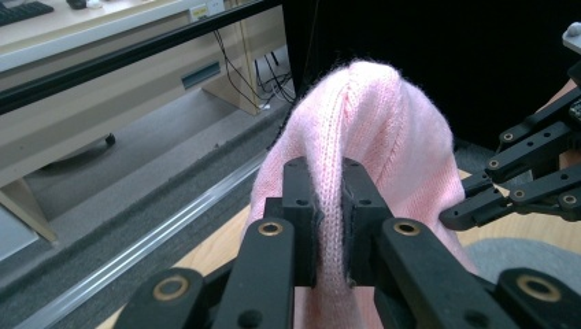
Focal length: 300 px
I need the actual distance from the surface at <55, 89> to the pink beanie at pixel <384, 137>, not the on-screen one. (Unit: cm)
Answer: Approx. 89.6 centimeters.
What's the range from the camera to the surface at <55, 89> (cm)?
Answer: Approx. 73.8 centimeters.
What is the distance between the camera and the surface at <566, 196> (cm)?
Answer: Approx. 16.8 centimeters.
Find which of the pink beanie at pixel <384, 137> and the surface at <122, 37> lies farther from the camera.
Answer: The surface at <122, 37>.
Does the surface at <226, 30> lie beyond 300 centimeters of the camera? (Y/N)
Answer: N.
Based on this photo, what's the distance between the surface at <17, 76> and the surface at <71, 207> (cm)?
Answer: Approx. 65.7 centimeters.
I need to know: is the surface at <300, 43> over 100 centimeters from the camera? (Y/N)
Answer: Y.
